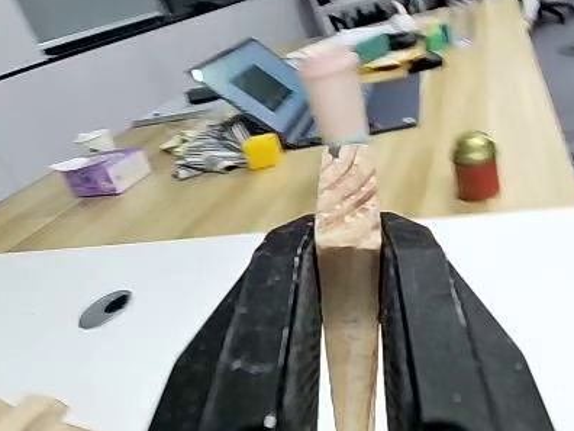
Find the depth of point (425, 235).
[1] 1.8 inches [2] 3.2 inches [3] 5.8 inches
2

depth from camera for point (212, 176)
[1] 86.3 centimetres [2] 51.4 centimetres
1

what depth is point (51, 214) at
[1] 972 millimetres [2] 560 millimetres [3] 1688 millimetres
1

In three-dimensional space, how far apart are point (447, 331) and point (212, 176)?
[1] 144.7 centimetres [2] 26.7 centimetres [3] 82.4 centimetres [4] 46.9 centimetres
3

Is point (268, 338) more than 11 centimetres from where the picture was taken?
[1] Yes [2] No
2

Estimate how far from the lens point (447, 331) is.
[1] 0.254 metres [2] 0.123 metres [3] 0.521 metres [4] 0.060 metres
4

